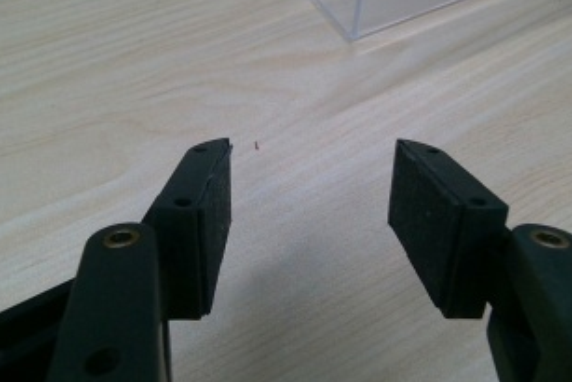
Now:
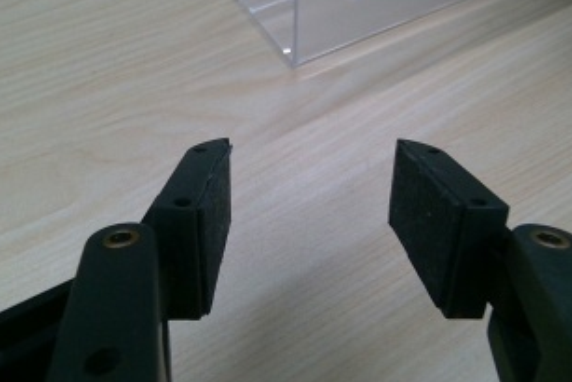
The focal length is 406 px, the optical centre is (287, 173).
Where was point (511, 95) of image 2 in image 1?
out of view
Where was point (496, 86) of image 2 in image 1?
[570, 67]
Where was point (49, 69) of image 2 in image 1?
[96, 36]
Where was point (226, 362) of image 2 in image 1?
[288, 346]
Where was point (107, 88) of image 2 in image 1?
[156, 57]
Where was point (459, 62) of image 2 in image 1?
[529, 40]
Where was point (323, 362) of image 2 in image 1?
[392, 351]
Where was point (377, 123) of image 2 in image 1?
[442, 102]
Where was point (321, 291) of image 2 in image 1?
[387, 276]
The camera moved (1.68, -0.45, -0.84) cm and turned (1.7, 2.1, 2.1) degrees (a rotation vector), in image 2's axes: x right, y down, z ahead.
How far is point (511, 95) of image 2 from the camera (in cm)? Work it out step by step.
Match in image 1: out of view, so can't triangulate
Estimated depth ≈ 18.4 cm
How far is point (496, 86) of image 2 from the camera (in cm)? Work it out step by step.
Match in image 1: (570, 67)
Lens distortion: small
Corrected for the turn = (570, 67) rotated by (-1.7, -2.1, -2.1) degrees = (543, 72)
Shift in x = 543 − 496 = 47 px
Pixels from centre = 543 − 287 = 256 px
Depth = (focal length × move right − pixels from centre × move ahead) ÷ shift = (406 × 1.68 − 256 × (-0.84)) ÷ 47 = (682.08 − (-215.04)) ÷ 47 = 897.12 ÷ 47 = 19.1 cm
